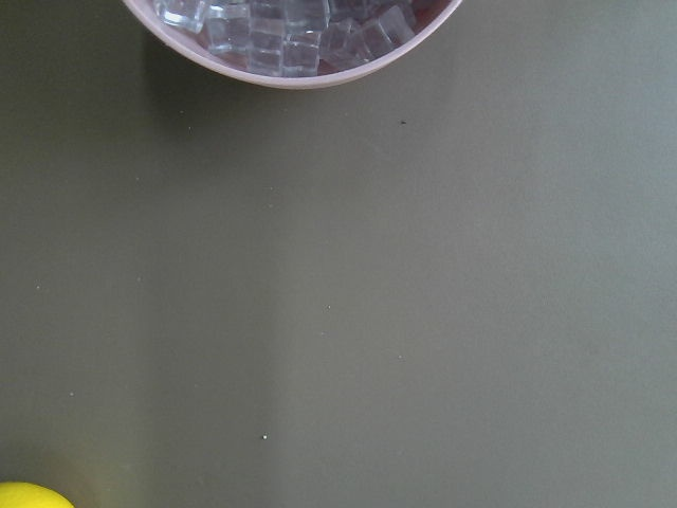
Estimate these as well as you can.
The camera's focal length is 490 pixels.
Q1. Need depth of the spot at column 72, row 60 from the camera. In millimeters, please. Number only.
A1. 323

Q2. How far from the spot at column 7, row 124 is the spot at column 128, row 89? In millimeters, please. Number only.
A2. 86

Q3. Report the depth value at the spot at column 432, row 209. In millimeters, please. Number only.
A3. 331

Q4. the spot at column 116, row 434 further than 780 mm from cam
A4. No

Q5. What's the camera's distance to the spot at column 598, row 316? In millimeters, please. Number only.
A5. 337

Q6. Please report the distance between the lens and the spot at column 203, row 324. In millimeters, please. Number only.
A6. 340

